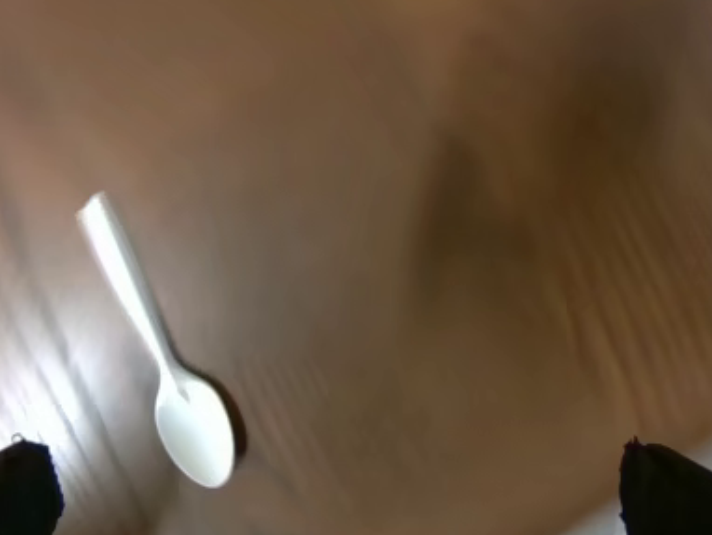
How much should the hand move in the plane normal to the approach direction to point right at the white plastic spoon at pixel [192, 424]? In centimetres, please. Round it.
8 cm to the left and 15 cm down
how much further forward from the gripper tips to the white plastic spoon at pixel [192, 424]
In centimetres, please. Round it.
19 cm
